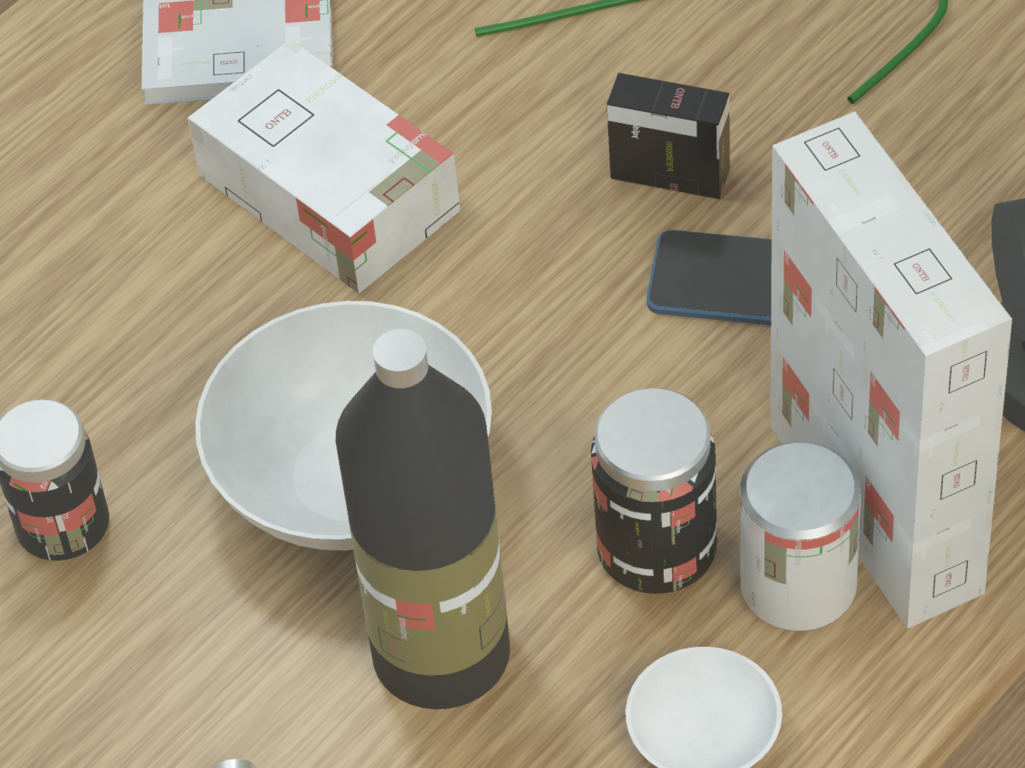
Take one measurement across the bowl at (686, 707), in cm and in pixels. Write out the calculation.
True span ≈ 9.5 cm
Endpoints: (626, 707), (781, 707)
Span in the image = 781 − 626 = 155 px
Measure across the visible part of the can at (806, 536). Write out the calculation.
True span ≈ 7.3 cm
Endpoints: (740, 536), (858, 536)
Span in the image = 858 − 740 = 118 px
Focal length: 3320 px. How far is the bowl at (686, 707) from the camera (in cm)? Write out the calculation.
Distance from the camera = focal length × true span / span in the image = 3320 × 9.5 / 155 = 203.5 cm
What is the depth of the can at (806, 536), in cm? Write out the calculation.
Distance from the camera = focal length × true span / span in the image = 3320 × 7.3 / 118 = 205.4 cm
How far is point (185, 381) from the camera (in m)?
2.251
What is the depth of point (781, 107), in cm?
237.0
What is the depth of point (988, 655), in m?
2.082
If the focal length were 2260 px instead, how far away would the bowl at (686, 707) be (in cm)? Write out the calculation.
Distance from the camera = focal length × true span / span in the image = 2260 × 9.5 / 155 = 138.5 cm
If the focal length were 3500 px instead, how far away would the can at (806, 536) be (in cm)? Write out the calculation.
Distance from the camera = focal length × true span / span in the image = 3500 × 7.3 / 118 = 216.5 cm
